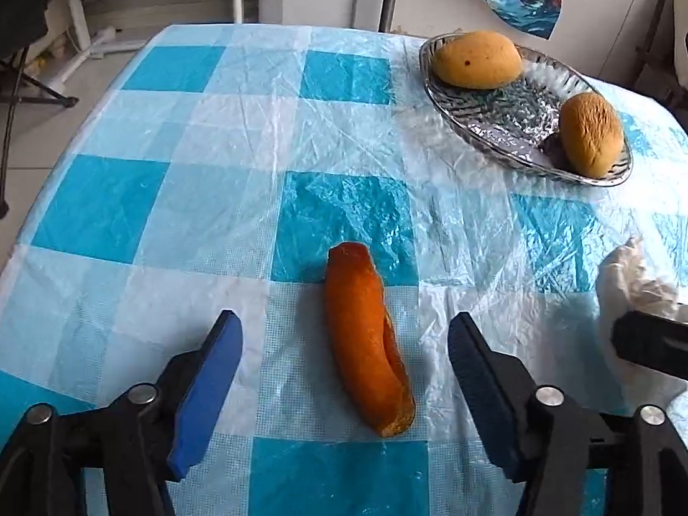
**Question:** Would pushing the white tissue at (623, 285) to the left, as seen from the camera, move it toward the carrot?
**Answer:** Yes.

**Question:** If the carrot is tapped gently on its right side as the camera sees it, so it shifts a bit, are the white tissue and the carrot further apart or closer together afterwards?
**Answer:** Further apart.

